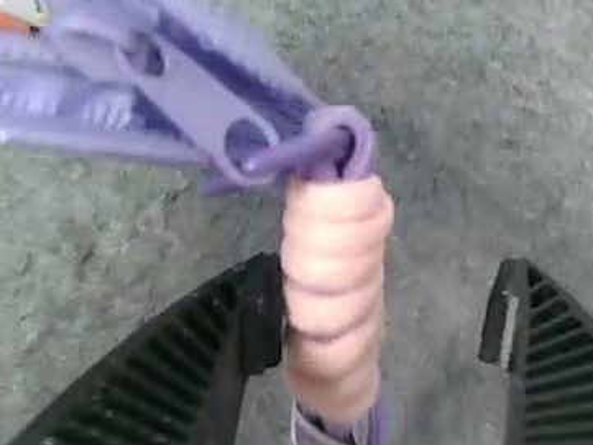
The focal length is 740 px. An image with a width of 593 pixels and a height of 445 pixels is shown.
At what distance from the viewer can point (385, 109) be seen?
0.286m

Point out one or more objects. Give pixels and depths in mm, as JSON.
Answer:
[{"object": "slider", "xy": [189, 100], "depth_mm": 108}]

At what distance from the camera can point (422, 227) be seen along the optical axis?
26.9 cm

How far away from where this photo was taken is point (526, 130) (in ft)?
0.917

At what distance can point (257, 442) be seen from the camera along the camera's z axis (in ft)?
0.814

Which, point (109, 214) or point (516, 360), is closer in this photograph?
point (516, 360)

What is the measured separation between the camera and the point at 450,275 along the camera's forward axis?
0.263 meters

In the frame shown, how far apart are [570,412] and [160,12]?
78mm

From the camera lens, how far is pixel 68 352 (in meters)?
0.261

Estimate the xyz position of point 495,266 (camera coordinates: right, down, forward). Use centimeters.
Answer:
(7.1, 1.6, 26.3)

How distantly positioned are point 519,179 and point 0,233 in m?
0.191

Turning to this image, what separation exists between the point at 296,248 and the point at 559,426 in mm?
48

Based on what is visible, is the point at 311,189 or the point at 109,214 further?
the point at 109,214

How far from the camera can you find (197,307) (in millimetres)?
113

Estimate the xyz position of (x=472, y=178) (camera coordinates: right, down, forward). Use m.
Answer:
(0.066, -0.017, 0.275)

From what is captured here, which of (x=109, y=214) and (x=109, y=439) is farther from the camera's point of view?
(x=109, y=214)

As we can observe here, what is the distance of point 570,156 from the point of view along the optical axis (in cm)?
27.5

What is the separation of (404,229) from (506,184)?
0.140 ft
